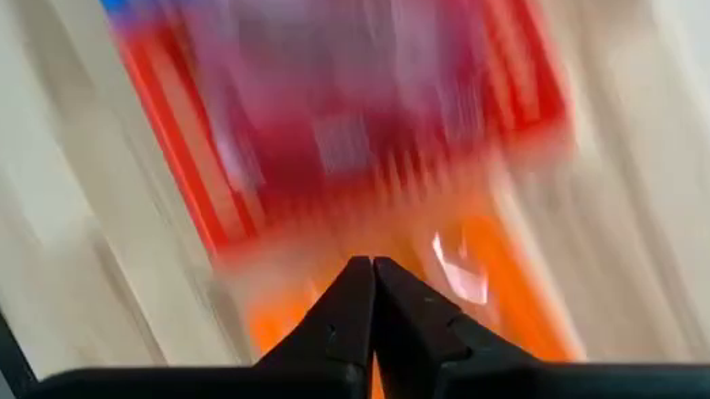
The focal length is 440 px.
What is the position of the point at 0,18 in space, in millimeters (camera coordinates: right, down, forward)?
(-198, -101, 235)

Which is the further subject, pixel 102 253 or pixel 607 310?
pixel 102 253

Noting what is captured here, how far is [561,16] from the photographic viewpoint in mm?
204

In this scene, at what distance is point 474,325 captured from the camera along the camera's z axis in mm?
71

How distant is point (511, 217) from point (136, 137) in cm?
20.3

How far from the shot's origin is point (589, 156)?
0.698ft

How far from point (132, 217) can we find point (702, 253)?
11.57 inches

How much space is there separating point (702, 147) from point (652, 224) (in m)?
0.040

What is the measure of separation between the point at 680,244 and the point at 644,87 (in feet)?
0.252

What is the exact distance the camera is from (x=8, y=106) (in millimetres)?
243

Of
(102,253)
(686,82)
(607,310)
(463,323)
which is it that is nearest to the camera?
(463,323)

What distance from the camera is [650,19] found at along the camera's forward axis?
0.657ft

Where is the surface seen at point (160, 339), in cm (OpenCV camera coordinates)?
(-11.6, 8.4, 25.7)

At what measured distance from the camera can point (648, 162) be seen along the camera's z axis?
0.690 ft

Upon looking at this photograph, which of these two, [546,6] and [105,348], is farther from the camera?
[105,348]

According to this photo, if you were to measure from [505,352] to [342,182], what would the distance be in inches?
4.92

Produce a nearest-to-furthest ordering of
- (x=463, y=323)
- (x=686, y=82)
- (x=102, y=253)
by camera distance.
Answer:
(x=463, y=323) < (x=686, y=82) < (x=102, y=253)

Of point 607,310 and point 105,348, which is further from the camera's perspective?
point 105,348

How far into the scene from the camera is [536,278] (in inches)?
8.85

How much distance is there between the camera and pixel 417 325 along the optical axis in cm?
7.1

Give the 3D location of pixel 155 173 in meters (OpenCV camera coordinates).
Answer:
(-0.111, -0.015, 0.240)

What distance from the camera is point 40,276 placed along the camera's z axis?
26.0 centimetres

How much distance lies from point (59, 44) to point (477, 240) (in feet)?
0.815
